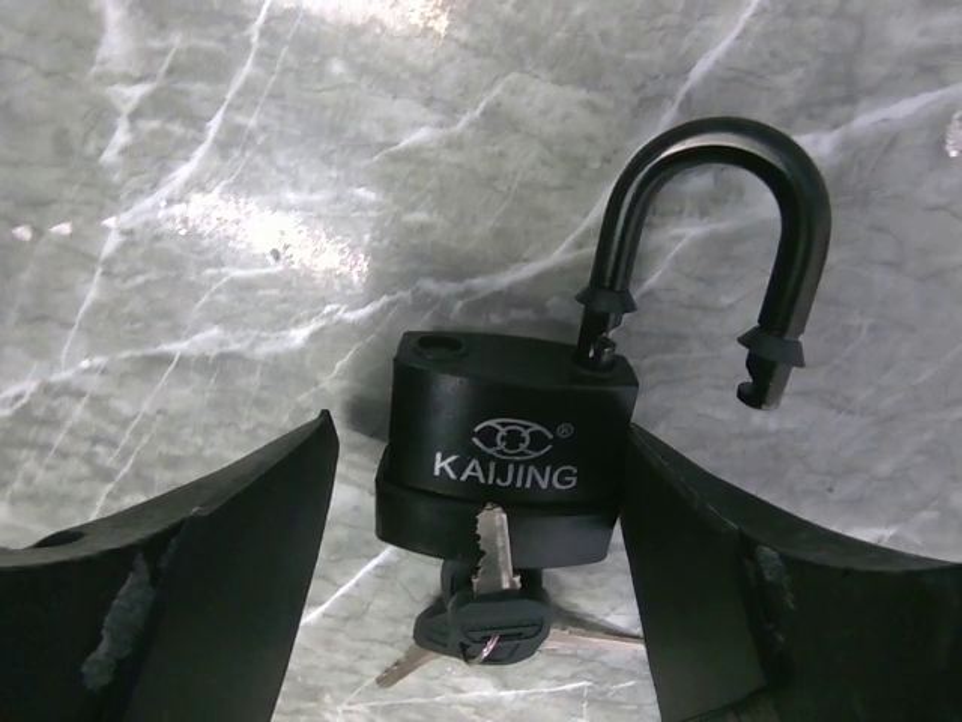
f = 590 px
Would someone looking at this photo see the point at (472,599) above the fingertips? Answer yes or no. No.
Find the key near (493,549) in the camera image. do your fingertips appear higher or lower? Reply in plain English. The fingertips are higher in the camera image.
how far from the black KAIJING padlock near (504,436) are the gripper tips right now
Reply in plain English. The black KAIJING padlock near (504,436) is located 3.0 cm from the end effector's fingertips.
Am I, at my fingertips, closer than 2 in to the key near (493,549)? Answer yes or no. yes
